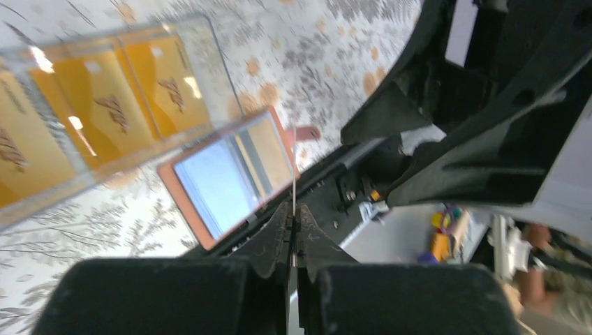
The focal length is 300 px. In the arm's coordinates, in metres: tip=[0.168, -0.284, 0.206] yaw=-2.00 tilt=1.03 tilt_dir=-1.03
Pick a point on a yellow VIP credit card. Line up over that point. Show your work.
Yellow VIP credit card: at (153, 59)
Where the gripper would land: (158, 176)
Error right in the image ≈ -0.002 m
Error up in the image ≈ 0.109 m
Image right, in the arm's axes = (cos(yaw), sin(yaw)) = (cos(-2.00), sin(-2.00)) = (-0.416, -0.909)
Image up, in the arm's axes = (-sin(yaw), cos(yaw)) = (0.909, -0.416)
Move = error right × image right + error up × image up = -0.002 × (-0.416, -0.909) + 0.109 × (0.909, -0.416) = (0.100, -0.044) m
Goal = tip + move = (0.168, -0.284) + (0.100, -0.044) = (0.268, -0.328) m
Length of the move = √(0.100² + (-0.044)²) = 0.109 m
Already lined up (within 0.02 m)? 0.109 ≥ 0.02, so no
